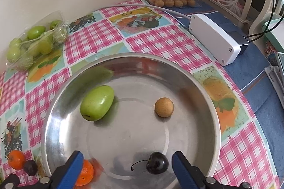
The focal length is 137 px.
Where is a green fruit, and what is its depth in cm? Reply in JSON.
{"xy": [97, 103], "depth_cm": 17.7}
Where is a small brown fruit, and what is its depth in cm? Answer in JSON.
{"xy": [164, 107], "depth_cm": 16.8}
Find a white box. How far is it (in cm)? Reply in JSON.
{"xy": [212, 36], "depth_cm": 18.2}
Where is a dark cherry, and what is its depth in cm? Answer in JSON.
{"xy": [157, 166], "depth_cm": 14.6}
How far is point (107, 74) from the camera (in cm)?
20.6
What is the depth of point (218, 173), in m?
0.145
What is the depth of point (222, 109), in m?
0.172
